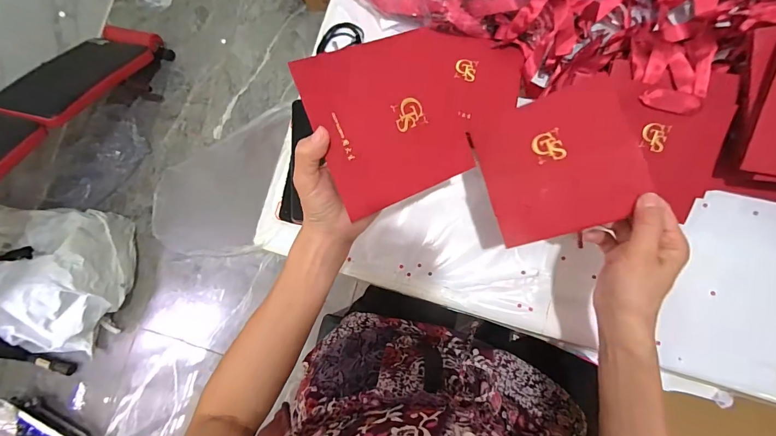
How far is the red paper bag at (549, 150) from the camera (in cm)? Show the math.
Opposite edges: (487, 189), (637, 142)
Physical size ~ 15.9 cm
Apparent size = sqrt((637 - 487)**2 + (189 - 142)**2) = 157 px
Focal length ~ 360 px
Depth = focal length * physical size / apparent size = 360 * 15.9 / 157 = 36.5 cm
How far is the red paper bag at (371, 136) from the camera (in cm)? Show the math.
Opposite edges: (294, 84), (466, 40)
Physical size ~ 16.0 cm
Apparent size = sqrt((466 - 294)**2 + (84 - 40)**2) = 178 px
Depth = focal length * physical size / apparent size = 360 * 16.0 / 178 = 32.4 cm
